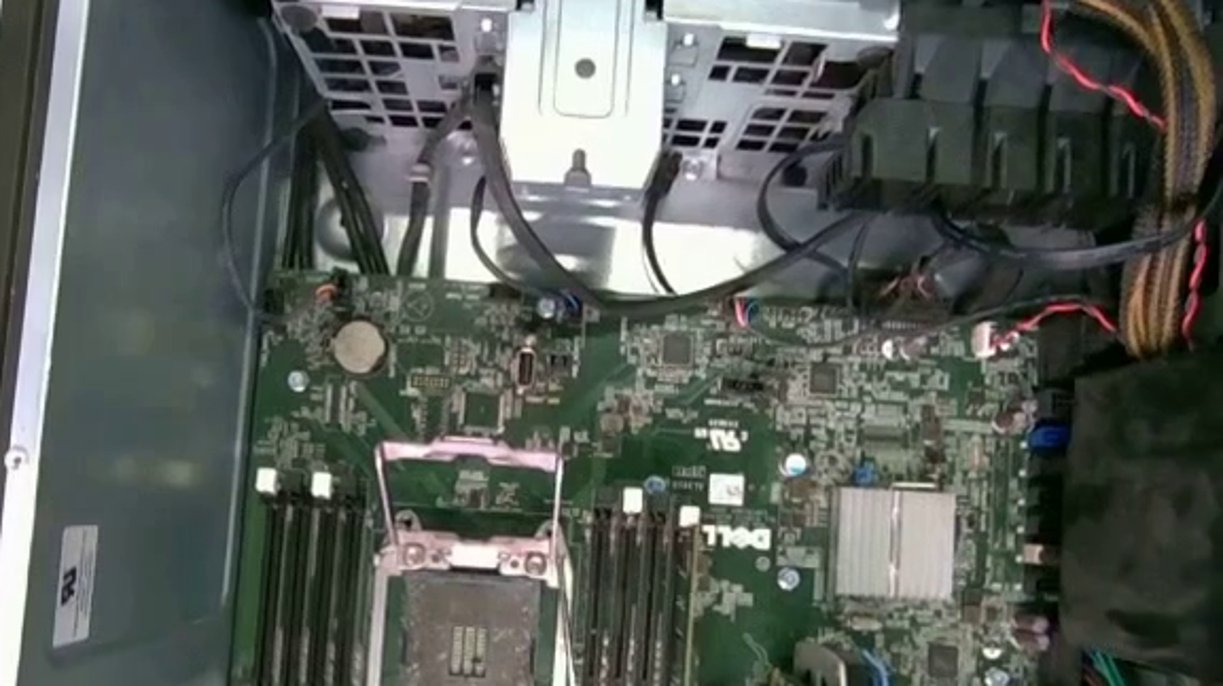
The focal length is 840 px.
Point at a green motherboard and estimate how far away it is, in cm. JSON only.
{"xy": [783, 494], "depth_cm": 32.5}
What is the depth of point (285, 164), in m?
0.342
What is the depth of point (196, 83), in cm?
25.6
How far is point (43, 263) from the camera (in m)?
0.177
